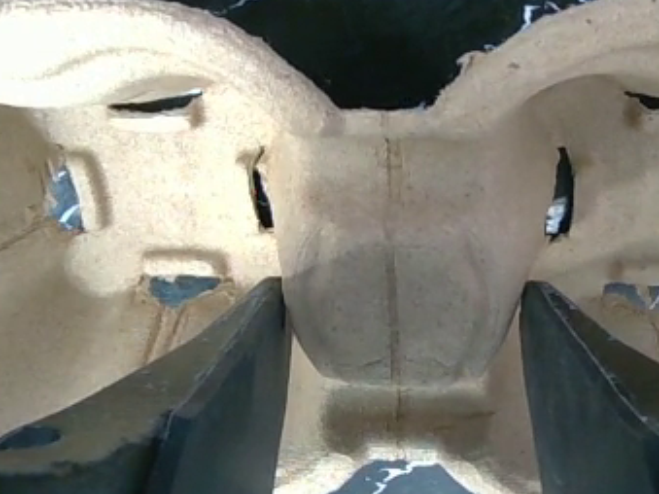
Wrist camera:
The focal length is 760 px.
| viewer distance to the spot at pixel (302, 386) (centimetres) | 15.2 |
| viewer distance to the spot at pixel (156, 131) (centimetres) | 16.2 |
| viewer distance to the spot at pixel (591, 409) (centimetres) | 9.1 |
